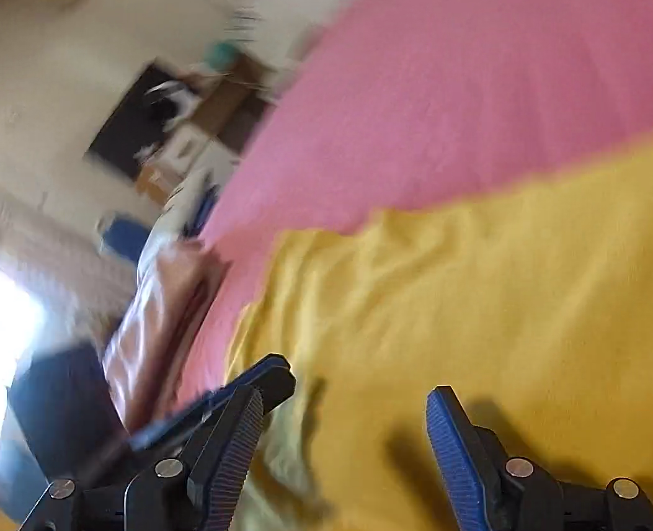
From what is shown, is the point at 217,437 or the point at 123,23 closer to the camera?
the point at 217,437

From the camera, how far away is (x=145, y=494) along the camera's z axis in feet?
0.195

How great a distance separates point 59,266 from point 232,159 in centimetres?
106.9

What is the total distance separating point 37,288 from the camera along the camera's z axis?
1527mm

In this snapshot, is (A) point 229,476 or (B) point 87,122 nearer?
(A) point 229,476

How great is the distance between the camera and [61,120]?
1.864 metres

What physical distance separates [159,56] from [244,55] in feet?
2.213

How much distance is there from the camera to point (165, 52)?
212.6 cm

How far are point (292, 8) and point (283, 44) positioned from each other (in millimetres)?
254

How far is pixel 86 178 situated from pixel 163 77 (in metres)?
0.759

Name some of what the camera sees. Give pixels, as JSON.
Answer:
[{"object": "yellow garment", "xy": [560, 309]}]

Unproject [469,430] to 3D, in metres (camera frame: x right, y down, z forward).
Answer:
(0.035, 0.040, 0.082)

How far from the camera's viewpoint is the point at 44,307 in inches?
63.43

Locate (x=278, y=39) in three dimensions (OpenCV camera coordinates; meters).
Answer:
(-0.269, -1.209, 1.770)

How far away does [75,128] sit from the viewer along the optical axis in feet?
6.275

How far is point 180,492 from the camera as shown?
65 mm

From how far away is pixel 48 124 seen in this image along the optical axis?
71.63 inches

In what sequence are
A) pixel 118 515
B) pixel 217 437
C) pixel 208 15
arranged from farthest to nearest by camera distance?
pixel 208 15
pixel 217 437
pixel 118 515
